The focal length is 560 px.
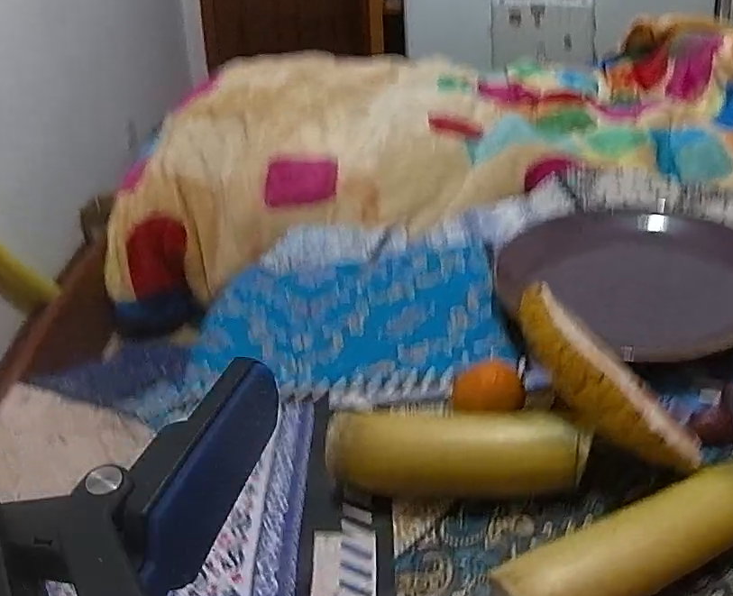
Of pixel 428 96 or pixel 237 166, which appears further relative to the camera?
pixel 428 96

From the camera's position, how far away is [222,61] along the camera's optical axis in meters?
2.582

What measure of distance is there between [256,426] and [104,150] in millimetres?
1965

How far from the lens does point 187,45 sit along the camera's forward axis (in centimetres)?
252.6

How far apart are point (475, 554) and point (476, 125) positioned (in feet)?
2.185

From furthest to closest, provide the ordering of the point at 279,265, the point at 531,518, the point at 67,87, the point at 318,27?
the point at 318,27 > the point at 67,87 > the point at 279,265 > the point at 531,518

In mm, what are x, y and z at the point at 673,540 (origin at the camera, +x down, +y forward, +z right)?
(89, 159, 98)

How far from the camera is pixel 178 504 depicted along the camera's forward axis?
81 mm

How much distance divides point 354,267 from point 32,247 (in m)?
1.319

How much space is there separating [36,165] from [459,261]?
4.724 feet

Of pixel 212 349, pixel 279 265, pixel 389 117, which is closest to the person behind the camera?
pixel 212 349

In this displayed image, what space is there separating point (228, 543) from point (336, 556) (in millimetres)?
49

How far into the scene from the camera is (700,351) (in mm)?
244

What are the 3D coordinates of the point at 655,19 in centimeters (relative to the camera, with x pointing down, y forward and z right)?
(-61.7, 99.6, 62.6)

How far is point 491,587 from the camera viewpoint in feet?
0.565

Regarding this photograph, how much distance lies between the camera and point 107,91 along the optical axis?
1762 mm

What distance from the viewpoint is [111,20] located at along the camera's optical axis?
1.732 metres

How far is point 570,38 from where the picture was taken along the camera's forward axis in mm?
1582

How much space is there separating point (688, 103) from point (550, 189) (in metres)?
0.543

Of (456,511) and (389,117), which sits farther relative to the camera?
(389,117)

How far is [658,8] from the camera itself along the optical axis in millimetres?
1789

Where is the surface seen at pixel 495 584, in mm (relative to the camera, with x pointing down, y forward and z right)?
(99, 168, 37)

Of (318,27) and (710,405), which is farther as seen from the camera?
(318,27)
